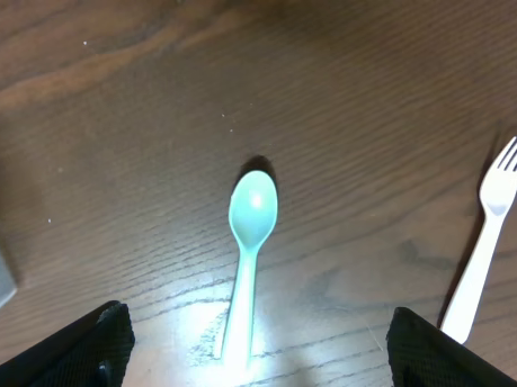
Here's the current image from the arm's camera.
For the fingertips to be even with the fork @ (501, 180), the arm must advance 16 cm.
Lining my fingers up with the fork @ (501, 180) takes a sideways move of 17 cm right.
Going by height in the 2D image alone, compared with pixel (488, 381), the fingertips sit higher.
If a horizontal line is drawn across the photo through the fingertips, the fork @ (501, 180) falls above it.
